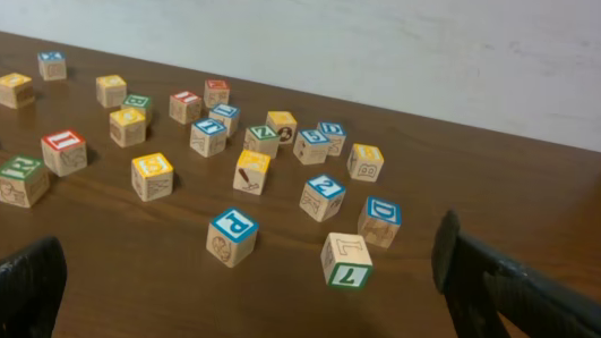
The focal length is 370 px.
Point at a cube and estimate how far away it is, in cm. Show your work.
Pixel: (22, 175)
Edges: (1, 201), (41, 161)
Span in pixels = √((41 - 1)² + (201 - 161)²) = 57 px
True span ≈ 4.6 cm
Depth = focal length × true span / span in pixels = 370 × 4.6 / 57 = 29.9 cm
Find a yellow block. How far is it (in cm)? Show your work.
Pixel: (254, 160)
Edges: (240, 157), (268, 164)
Span in pixels = √((268 - 240)² + (164 - 157)²) = 29 px
True span ≈ 3.0 cm
Depth = focal length × true span / span in pixels = 370 × 3.0 / 29 = 38.3 cm
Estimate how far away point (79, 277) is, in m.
0.270
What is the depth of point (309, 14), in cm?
56.4
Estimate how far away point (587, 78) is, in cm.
55.8
